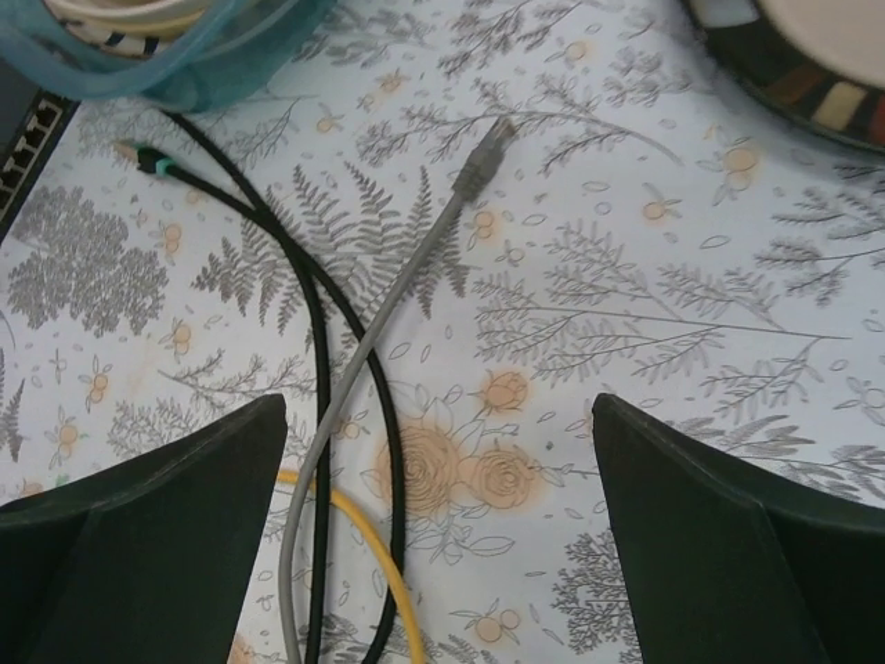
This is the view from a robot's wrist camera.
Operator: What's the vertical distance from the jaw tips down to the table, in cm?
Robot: 10.8 cm
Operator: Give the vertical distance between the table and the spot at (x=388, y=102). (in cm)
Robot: 0.0 cm
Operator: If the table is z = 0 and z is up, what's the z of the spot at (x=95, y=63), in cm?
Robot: 5.2 cm
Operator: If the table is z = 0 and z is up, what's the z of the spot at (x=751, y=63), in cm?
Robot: 2.4 cm
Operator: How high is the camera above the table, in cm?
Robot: 25.3 cm
